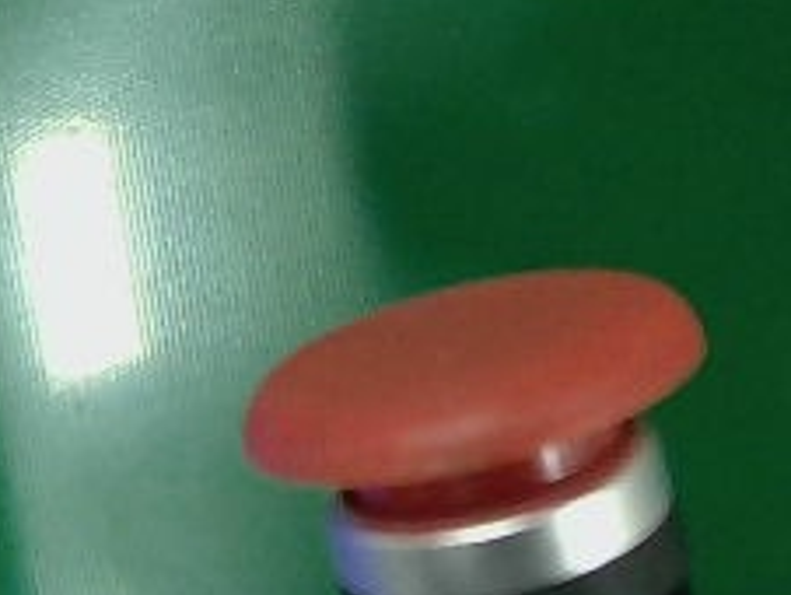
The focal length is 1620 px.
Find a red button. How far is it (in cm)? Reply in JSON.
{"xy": [491, 376], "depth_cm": 12.7}
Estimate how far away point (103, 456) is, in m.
0.250
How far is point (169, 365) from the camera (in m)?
0.248
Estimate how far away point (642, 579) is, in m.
0.128
